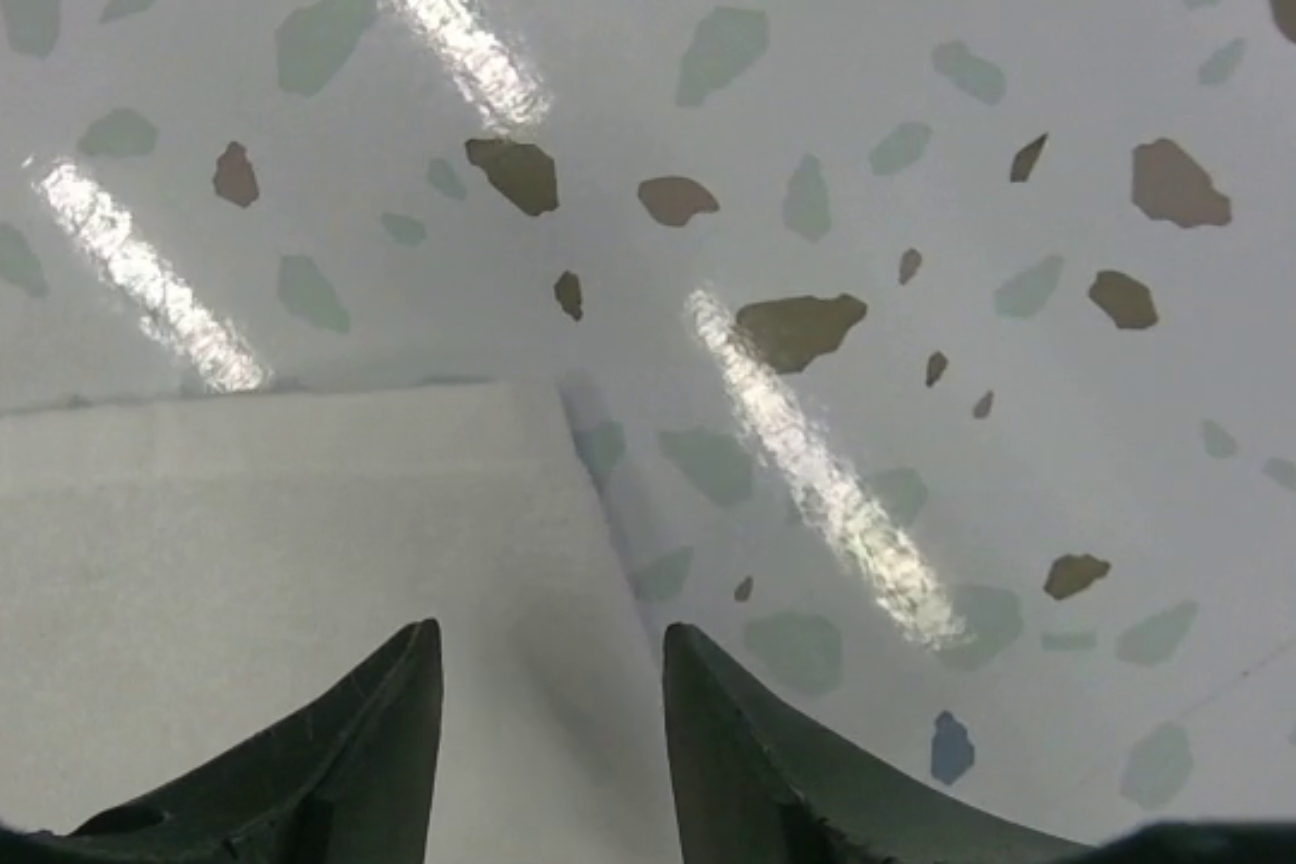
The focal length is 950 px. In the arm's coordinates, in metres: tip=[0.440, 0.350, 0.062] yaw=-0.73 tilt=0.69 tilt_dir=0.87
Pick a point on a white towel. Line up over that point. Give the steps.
White towel: pixel (133, 567)
Spot straight below the gripper: (557, 586)
Error right in the image ≈ -0.088 m
Error up in the image ≈ 0.003 m
Image right, in the arm's axes = (cos(yaw), sin(yaw)) = (cos(-0.73), sin(-0.73)) = (0.745, -0.667)
Image up, in the arm's axes = (-sin(yaw), cos(yaw)) = (0.667, 0.745)
Move = error right × image right + error up × image up = -0.088 × (0.745, -0.667) + 0.003 × (0.667, 0.745) = (-0.064, 0.061) m
New position = tip + move = (0.440, 0.350) + (-0.064, 0.061) = (0.376, 0.411) m
Distance to move = √((-0.064)² + 0.061²) = 0.088 m
Already lined up (within 0.02 m)? 0.088 ≥ 0.02, so no
